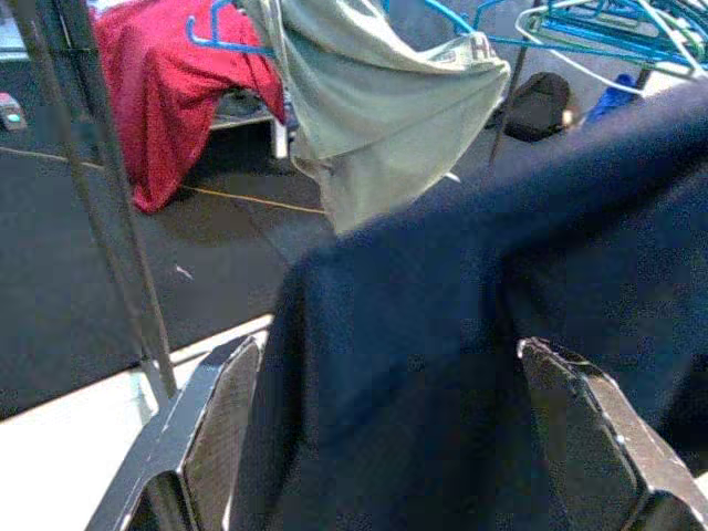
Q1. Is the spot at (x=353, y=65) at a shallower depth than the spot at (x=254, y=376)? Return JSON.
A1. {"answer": false}

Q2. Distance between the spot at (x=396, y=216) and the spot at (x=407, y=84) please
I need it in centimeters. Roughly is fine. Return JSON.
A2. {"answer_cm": 43}

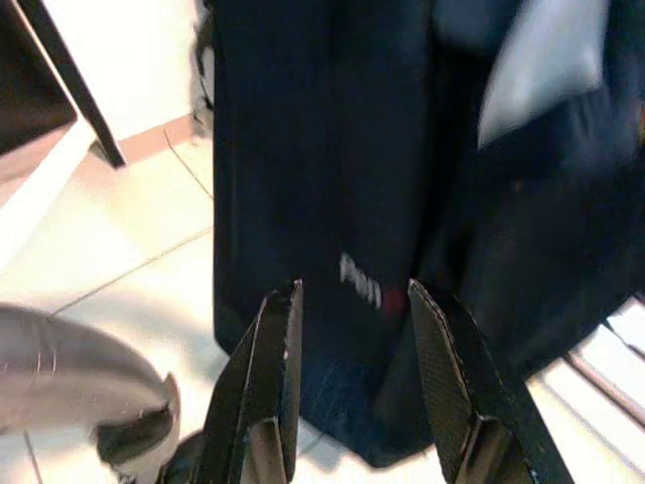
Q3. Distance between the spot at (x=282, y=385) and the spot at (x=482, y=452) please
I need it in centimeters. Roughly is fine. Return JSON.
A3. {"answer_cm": 4}

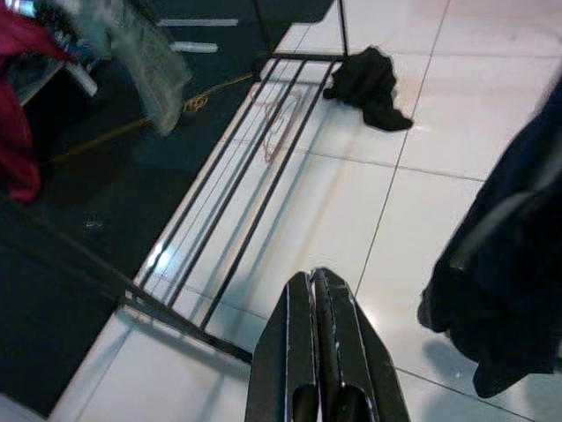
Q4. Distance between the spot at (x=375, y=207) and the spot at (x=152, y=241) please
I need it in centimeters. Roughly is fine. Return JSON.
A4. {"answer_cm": 70}

